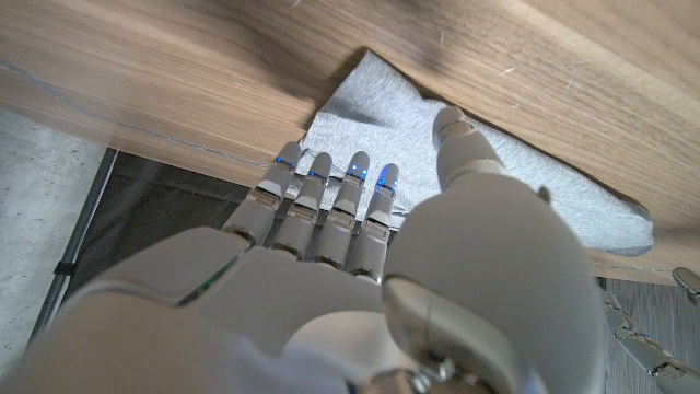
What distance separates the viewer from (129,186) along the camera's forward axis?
0.588m

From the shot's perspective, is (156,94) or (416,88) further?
(156,94)

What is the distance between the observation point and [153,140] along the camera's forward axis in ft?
1.423

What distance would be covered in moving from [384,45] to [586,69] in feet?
0.324

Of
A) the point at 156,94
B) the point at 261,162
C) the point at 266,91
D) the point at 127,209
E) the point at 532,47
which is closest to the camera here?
the point at 532,47

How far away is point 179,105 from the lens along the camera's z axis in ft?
0.869

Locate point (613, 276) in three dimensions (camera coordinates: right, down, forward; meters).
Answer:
(0.714, 0.181, 0.647)

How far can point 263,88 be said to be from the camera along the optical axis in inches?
7.78

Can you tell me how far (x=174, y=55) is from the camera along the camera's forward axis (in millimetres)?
183

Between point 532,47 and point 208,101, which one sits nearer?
point 532,47

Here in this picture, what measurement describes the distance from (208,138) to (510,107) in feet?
1.193

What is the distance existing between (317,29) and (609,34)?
131 mm

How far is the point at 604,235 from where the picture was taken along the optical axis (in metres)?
0.263

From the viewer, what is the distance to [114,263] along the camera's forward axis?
22.09 inches

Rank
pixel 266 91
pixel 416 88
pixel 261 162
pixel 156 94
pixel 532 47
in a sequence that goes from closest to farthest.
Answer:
pixel 532 47 < pixel 416 88 < pixel 266 91 < pixel 156 94 < pixel 261 162

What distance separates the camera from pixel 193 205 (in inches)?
24.24

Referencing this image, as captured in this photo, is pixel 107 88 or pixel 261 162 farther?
pixel 261 162

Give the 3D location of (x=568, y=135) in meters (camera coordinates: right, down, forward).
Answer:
(0.152, -0.043, 0.165)

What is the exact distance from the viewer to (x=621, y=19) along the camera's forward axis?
0.095 m

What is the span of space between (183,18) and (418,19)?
138 mm

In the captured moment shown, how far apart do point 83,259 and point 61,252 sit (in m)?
0.043

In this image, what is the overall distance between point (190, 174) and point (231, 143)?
0.361 metres

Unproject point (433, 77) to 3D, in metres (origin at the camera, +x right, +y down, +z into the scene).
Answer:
(0.052, -0.069, 0.144)
